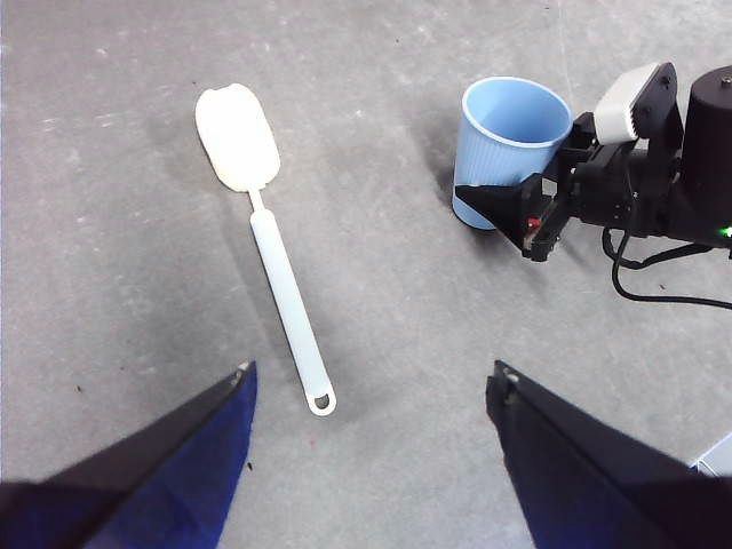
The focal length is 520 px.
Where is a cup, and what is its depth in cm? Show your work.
Position in the image: (516, 113)
Edges: (453, 209), (536, 82)
Size in the image = √((536 - 453)² + (209 - 82)²) = 152 px
True size ≈ 12.1 cm
Distance = focal length × true size / size in the image = 520 × 12.1 / 152 = 41.4 cm
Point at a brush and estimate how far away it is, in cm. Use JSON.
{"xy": [280, 275], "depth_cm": 39.0}
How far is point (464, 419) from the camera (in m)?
0.386
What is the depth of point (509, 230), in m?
0.397
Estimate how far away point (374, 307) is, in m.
0.417
